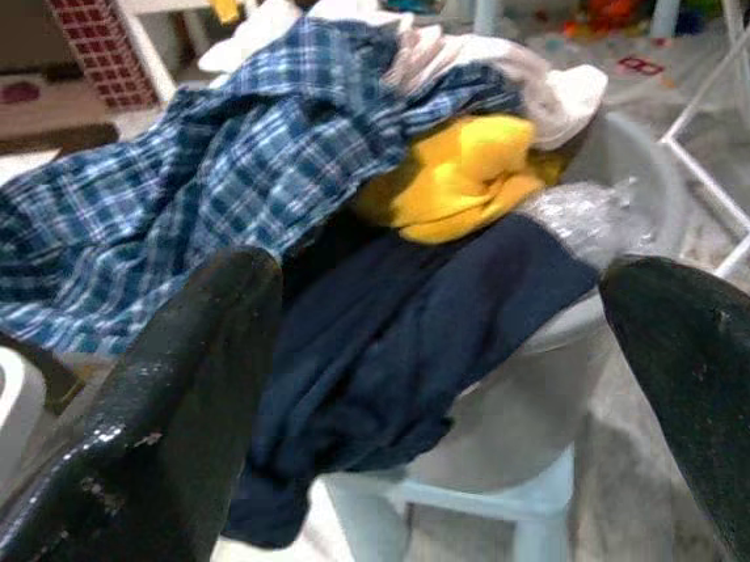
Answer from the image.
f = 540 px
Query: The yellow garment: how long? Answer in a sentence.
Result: That's around 11.9 cm.
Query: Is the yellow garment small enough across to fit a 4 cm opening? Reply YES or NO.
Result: NO.
